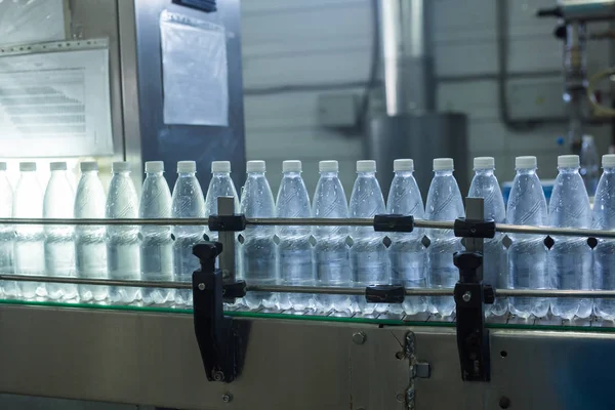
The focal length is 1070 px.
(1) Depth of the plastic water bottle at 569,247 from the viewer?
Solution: About 5.0 feet
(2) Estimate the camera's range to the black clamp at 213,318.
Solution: About 5.0 feet
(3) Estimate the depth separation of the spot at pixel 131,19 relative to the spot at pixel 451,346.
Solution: About 1.4 feet
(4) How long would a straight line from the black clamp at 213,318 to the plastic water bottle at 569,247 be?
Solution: About 1.7 feet
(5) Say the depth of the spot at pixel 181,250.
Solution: About 5.6 feet
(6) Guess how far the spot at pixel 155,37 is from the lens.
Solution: About 6.3 feet
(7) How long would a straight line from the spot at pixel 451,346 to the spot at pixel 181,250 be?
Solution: About 1.6 feet
